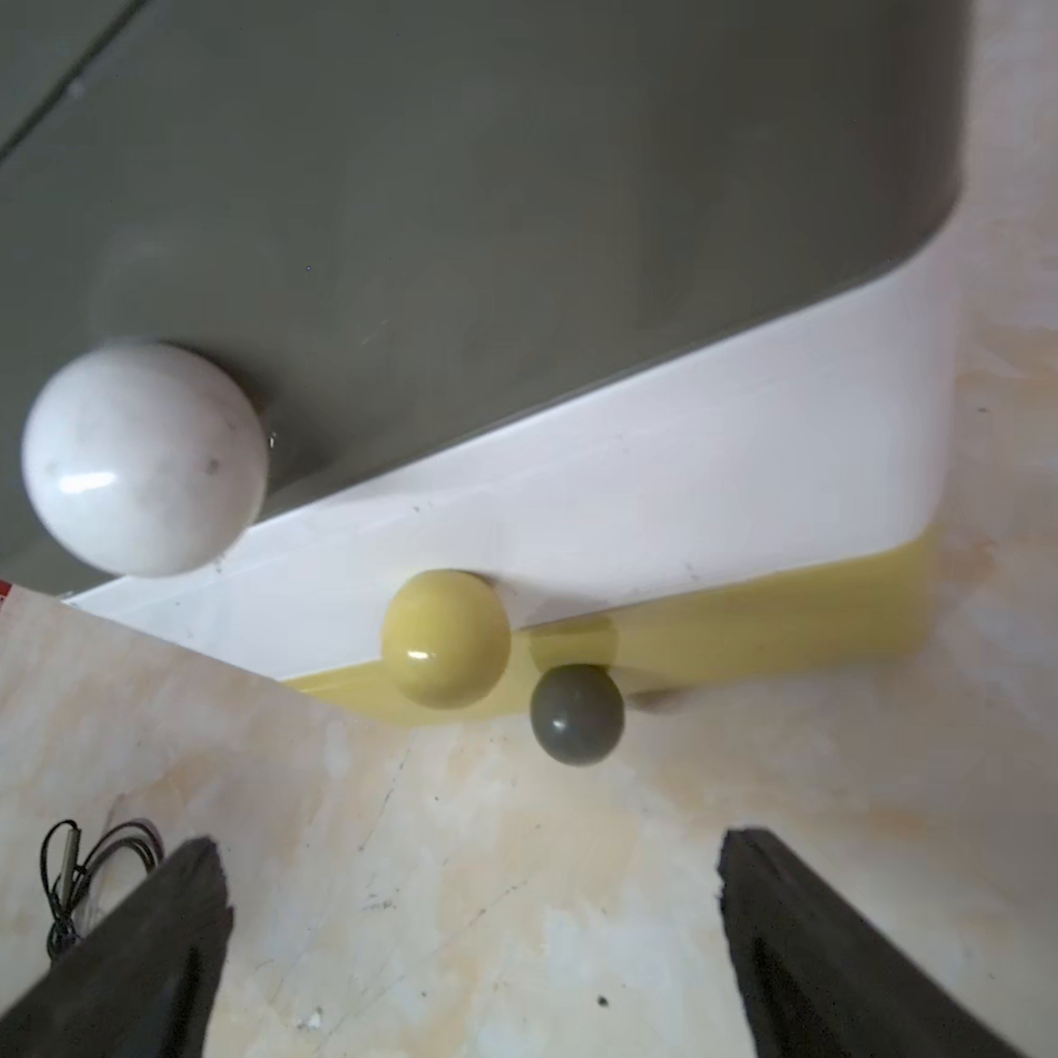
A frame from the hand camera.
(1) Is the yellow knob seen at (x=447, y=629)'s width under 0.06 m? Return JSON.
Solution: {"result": true}
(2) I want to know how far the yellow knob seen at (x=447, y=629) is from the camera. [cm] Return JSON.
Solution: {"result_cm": 12.3}
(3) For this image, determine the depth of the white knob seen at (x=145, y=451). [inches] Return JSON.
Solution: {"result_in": 2.8}
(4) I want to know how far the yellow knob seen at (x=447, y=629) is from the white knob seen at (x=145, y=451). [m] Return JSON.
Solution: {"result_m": 0.067}
